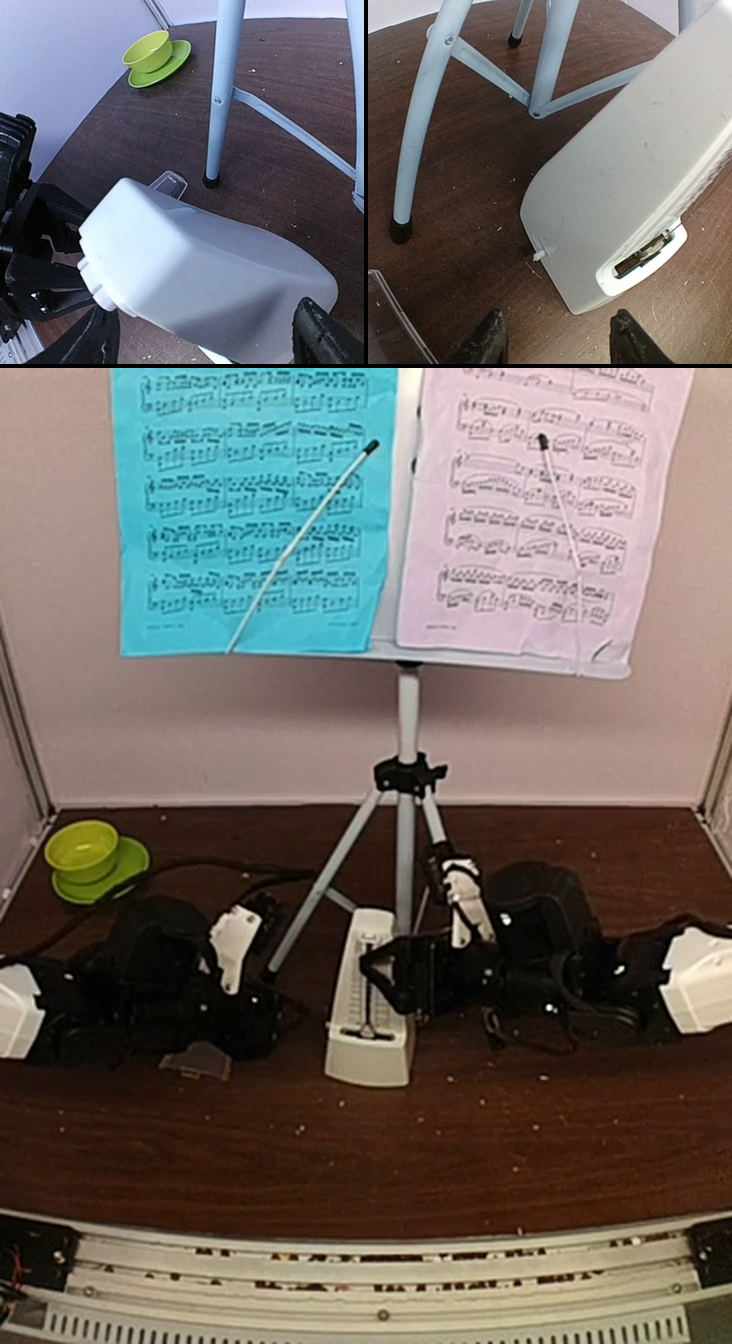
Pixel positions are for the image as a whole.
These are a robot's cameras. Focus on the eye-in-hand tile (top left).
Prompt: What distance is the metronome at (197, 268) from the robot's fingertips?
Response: The gap between the jaw tips and the metronome at (197, 268) is about 3.8 cm.

